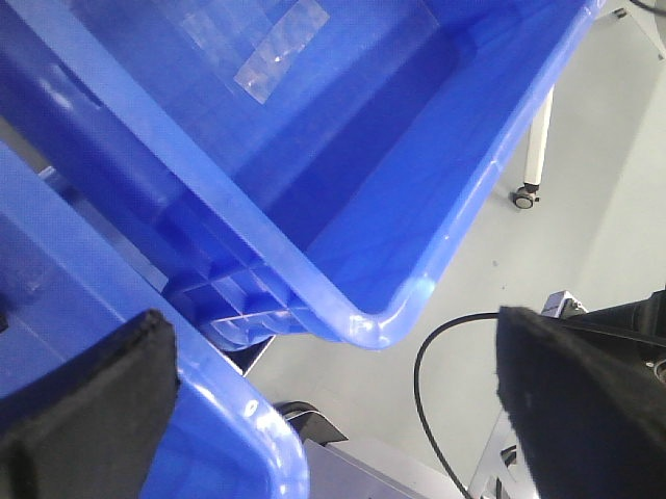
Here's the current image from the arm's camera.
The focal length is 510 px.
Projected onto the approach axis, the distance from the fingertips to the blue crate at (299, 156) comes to 32 centimeters.
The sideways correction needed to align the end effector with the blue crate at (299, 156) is 2 centimeters left.
